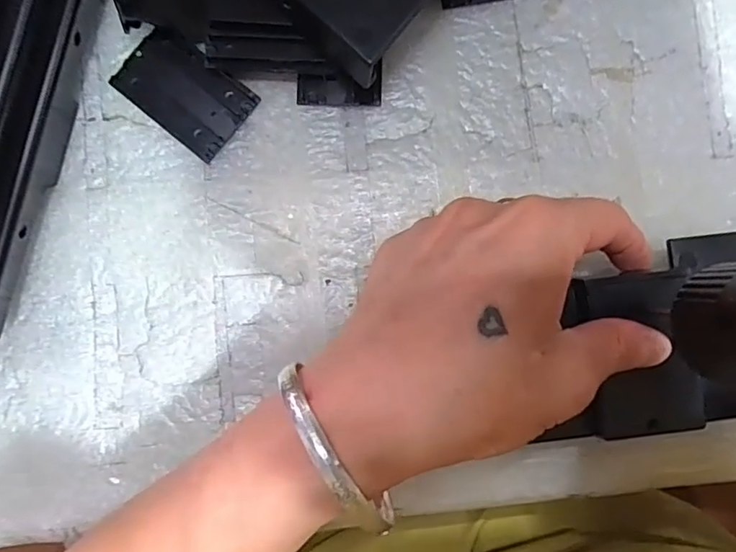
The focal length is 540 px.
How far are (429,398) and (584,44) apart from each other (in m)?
0.178

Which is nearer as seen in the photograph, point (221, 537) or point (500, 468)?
point (221, 537)

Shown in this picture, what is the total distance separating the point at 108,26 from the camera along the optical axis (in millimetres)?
231

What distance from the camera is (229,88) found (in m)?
0.226

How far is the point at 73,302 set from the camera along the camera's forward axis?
22.7 centimetres

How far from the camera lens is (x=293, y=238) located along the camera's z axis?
227 millimetres

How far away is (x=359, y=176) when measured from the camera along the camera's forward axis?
229 millimetres

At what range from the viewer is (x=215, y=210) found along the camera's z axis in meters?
0.227

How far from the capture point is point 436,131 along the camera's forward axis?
230 mm

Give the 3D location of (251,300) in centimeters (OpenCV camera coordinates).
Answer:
(-4.9, 1.0, 22.7)

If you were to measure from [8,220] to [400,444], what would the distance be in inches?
6.64

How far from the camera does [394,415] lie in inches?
5.52

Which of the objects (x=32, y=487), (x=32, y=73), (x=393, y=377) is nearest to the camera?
(x=393, y=377)

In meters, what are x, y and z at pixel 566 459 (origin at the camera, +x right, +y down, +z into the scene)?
(0.082, 0.076, 0.222)

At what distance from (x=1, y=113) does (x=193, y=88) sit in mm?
71

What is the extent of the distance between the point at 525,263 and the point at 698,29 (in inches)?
6.55

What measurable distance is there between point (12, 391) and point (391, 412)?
175 millimetres

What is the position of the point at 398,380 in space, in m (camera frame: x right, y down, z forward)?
(0.008, 0.028, 0.143)

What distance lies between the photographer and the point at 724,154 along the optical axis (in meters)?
0.231

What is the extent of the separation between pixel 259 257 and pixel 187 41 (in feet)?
0.311

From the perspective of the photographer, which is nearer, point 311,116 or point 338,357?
point 338,357

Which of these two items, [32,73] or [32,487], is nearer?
[32,73]

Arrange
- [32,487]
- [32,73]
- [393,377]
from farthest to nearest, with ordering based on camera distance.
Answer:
1. [32,487]
2. [32,73]
3. [393,377]
